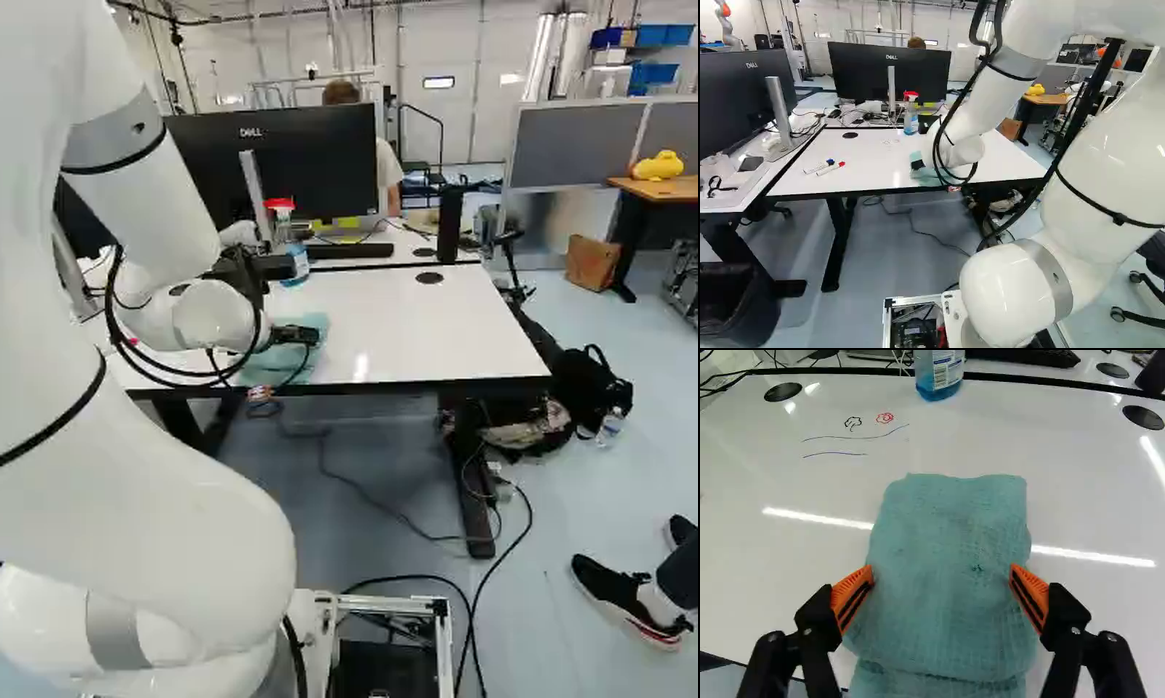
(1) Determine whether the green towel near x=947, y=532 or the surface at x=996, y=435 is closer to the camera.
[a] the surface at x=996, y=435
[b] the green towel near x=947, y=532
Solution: [b] the green towel near x=947, y=532
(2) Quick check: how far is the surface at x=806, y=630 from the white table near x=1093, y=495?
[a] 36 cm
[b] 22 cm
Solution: [a] 36 cm
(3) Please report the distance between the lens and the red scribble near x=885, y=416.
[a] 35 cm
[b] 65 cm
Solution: [a] 35 cm
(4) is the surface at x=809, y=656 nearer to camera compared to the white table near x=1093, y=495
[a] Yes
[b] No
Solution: [a] Yes
